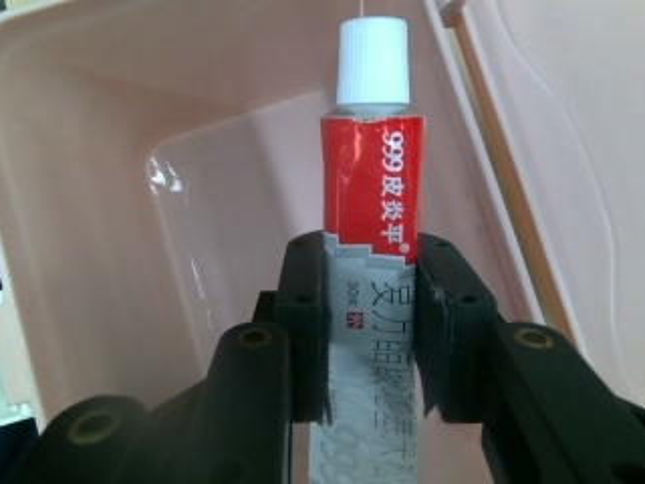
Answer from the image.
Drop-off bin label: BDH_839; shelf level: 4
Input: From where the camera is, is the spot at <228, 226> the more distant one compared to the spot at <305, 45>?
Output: yes
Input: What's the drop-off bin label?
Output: It's BDH_839.
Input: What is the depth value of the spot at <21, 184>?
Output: 15.5 centimeters
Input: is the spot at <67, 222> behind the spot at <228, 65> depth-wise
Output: no
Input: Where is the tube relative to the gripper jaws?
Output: The tube is held between the two black gripper jaws.
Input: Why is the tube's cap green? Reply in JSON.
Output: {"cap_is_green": false, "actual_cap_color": "white"}
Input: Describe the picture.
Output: A black gripper holds a red and silver-grey tube with a white cap over a pale pink plastic bin.
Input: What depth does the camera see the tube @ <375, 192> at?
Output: 8.6 centimeters
